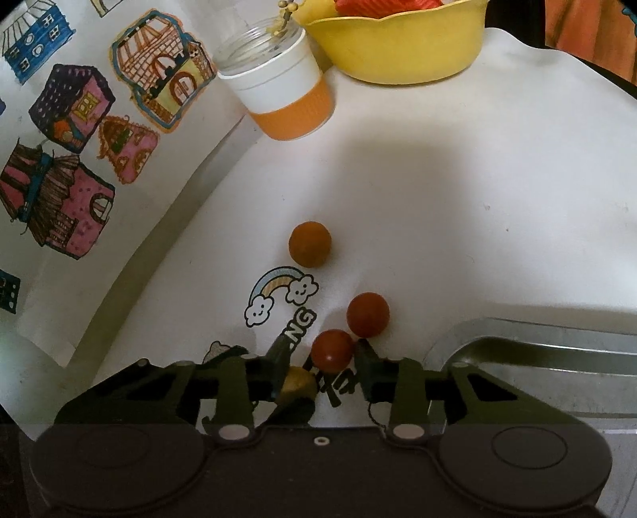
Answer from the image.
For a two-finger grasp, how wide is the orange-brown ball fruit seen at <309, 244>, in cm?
2.9

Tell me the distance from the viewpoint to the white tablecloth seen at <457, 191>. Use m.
0.188

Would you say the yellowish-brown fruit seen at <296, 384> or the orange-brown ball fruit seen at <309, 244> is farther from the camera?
orange-brown ball fruit

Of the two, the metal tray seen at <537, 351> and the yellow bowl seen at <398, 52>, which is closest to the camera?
metal tray

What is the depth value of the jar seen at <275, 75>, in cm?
19.6

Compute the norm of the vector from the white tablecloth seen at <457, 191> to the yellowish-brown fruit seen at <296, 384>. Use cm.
16.5

